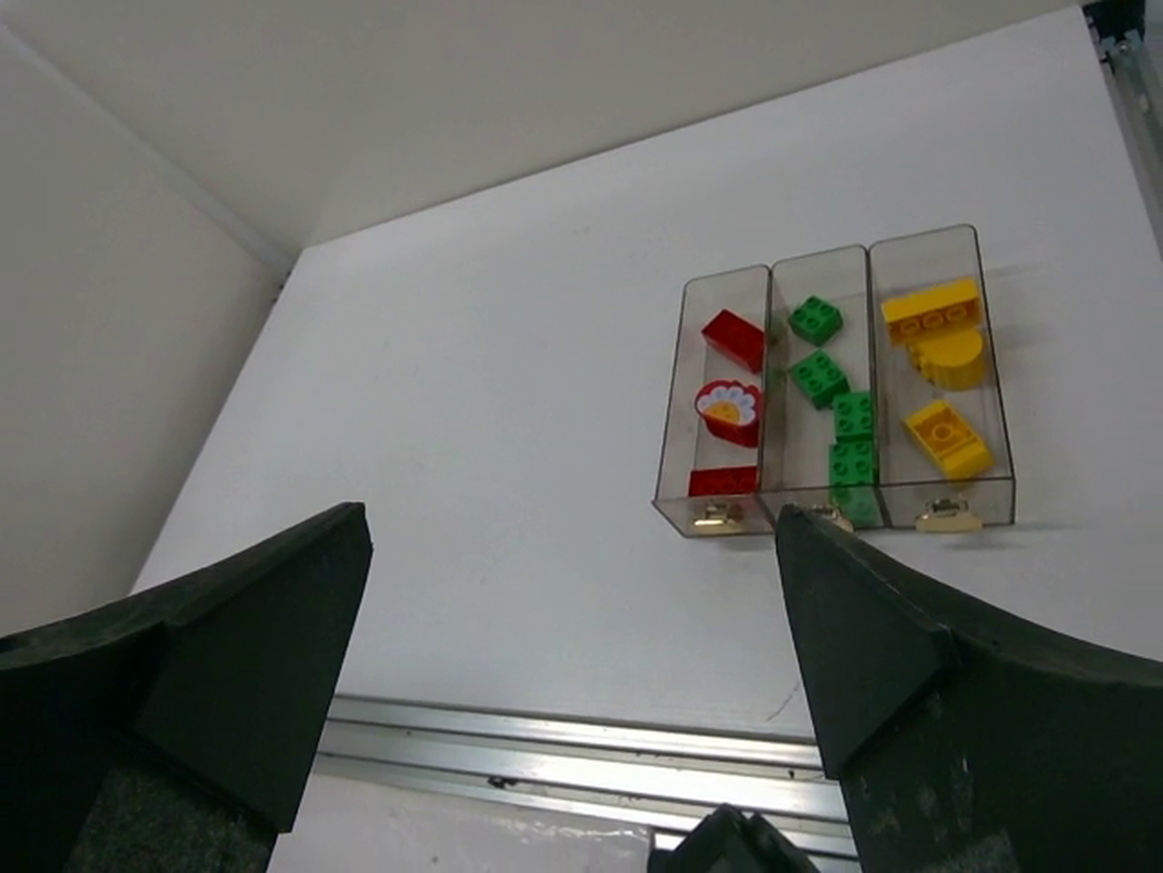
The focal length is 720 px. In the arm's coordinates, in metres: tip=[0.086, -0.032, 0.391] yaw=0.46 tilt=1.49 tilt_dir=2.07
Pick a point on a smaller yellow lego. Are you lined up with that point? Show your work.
Smaller yellow lego: pixel (938, 428)
Going straight down, the gripper lands at: (882, 788)
Gap right in the image: about 0.090 m
Gap up in the image: about 0.223 m
Image right, in the arm's axes = (cos(yaw), sin(yaw)) = (cos(0.46), sin(0.46)) = (0.896, 0.444)
Image up, in the arm's axes = (-sin(yaw), cos(yaw)) = (-0.444, 0.896)
Move = gap right * image right + gap up * image up = 0.090 * (0.896, 0.444) + 0.223 * (-0.444, 0.896) = (-0.018, 0.240) m
Target = tip + move = (0.086, -0.032) + (-0.018, 0.240) = (0.068, 0.208) m
Distance to move = sqrt((-0.018)^2 + 0.240^2) = 0.241 m
Lined up (within 0.02 m)? 0.241 >= 0.02, so no
